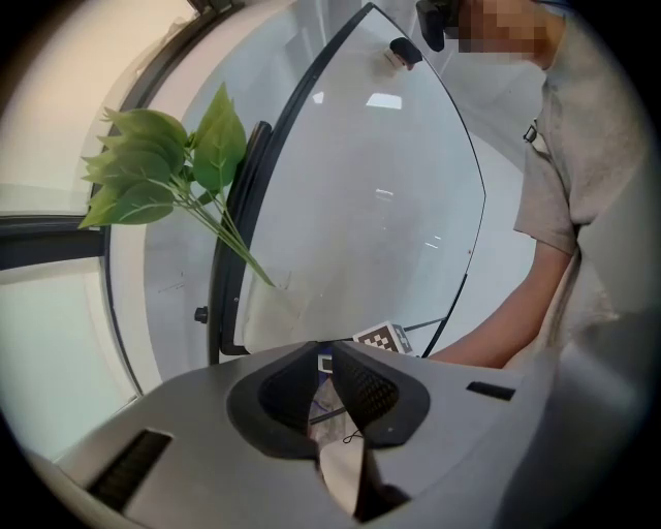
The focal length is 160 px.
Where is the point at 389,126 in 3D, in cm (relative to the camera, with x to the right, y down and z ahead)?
(12.9, -29.3, 25.2)

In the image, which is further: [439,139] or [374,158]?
[439,139]

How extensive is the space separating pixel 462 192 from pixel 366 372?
826mm

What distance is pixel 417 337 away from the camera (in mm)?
864

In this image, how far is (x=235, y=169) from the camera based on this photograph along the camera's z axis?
14.5cm

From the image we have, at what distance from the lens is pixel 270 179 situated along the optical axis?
6.79 inches

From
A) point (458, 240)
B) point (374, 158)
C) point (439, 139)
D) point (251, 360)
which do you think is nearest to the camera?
point (251, 360)

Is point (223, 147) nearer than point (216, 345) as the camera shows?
Yes

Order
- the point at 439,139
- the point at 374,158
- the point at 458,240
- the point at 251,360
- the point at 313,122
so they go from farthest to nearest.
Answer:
the point at 458,240 > the point at 439,139 > the point at 374,158 > the point at 313,122 > the point at 251,360

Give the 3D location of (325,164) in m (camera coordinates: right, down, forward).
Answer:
(-0.004, -0.155, 0.216)

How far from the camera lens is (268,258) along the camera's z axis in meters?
0.22

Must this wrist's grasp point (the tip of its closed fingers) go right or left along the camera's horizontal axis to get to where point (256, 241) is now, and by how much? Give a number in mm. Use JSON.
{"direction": "left", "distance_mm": 106}

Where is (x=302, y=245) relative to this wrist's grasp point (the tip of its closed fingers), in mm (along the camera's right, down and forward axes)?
(-49, -84, 129)

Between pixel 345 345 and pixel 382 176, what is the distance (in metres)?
0.32

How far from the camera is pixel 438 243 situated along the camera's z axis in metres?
0.51

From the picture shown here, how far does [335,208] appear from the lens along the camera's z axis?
24.9cm

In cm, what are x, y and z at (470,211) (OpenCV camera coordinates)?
(75.1, -28.6, 63.2)

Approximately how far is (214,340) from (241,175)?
0.22 m

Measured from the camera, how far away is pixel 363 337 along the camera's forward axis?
235 mm

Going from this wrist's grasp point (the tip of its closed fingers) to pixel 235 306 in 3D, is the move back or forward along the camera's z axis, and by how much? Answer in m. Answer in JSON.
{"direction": "forward", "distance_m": 0.084}

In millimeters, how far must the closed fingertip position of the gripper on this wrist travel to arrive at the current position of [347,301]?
228

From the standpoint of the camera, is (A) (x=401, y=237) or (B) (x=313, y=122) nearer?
(B) (x=313, y=122)

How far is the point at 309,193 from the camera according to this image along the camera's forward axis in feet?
0.72

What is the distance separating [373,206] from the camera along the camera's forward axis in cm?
29.3

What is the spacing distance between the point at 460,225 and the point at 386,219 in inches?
22.18

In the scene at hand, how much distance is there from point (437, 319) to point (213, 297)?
1.01m

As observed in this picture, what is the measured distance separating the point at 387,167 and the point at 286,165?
8.47 inches
